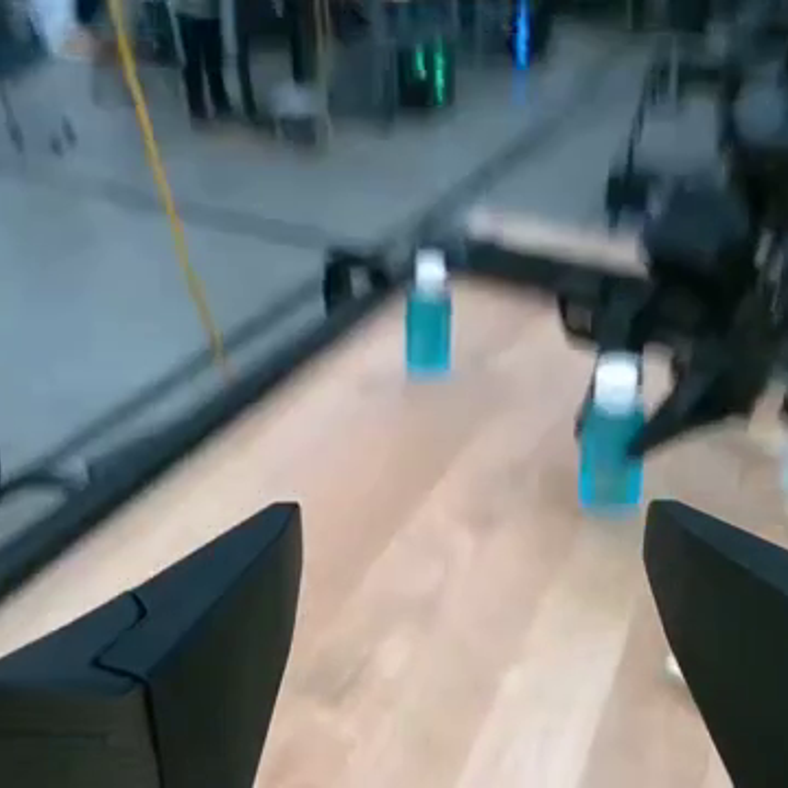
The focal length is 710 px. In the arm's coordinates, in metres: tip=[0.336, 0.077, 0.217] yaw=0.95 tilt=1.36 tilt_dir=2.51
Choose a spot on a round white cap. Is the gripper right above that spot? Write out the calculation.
Round white cap: pixel (620, 373)
Where the gripper would land: below the picture
Offset right in the picture ≈ 0.107 m
Offset up in the picture ≈ 0.247 m
Picture right, in the arm's axes = (cos(yaw), sin(yaw)) = (cos(0.95), sin(0.95)) = (0.582, 0.813)
Picture up, in the arm's axes = (-sin(yaw), cos(yaw)) = (-0.813, 0.582)
Move = offset right × picture right + offset up × picture up = 0.107 × (0.582, 0.813) + 0.247 × (-0.813, 0.582) = (-0.139, 0.231) m
Goal = tip + move = (0.336, 0.077) + (-0.139, 0.231) = (0.197, 0.308) m
Distance to move = √((-0.139)² + 0.231²) = 0.270 m
Lined up (within 0.02 m)? 0.270 ≥ 0.02, so no
